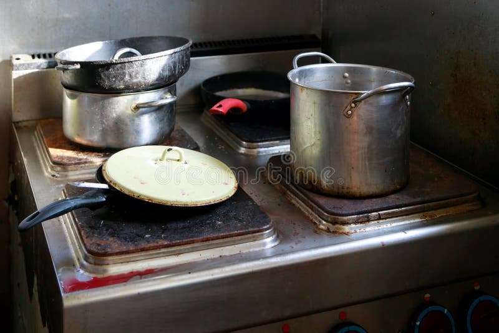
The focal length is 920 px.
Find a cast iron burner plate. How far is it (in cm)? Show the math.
Location: (162, 222)
Edge pixels: (76, 226), (269, 219)
Size in pixels = sqrt((269 - 76)^2 + (226 - 219)^2) = 193 px
Actual size: about 31.2 cm
Distance from the camera = focal length * actual size / size in pixels = 920 * 31.2 / 193 = 148.7 cm
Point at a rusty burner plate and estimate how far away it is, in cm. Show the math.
Location: (400, 203)
Edge pixels: (272, 183), (476, 192)
Size in pixels = sqrt((476 - 272)^2 + (192 - 183)^2) = 204 px
Actual size: about 35.2 cm
Distance from the camera = focal length * actual size / size in pixels = 920 * 35.2 / 204 = 158.7 cm
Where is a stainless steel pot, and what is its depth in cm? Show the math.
Location: (350, 127)
Edge pixels: (326, 55), (367, 196)
Size in pixels = sqrt((367 - 326)^2 + (196 - 55)^2) = 147 px
Actual size: about 24.8 cm
Distance from the camera = focal length * actual size / size in pixels = 920 * 24.8 / 147 = 155.2 cm
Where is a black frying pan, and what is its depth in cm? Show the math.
Location: (247, 94)
Edge pixels: (201, 92), (289, 96)
Size in pixels = sqrt((289 - 201)^2 + (96 - 92)^2) = 88 px
Actual size: about 19.9 cm
Distance from the camera = focal length * actual size / size in pixels = 920 * 19.9 / 88 = 208.0 cm
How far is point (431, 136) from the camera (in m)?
1.84
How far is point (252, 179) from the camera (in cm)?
172.0
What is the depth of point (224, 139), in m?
1.92
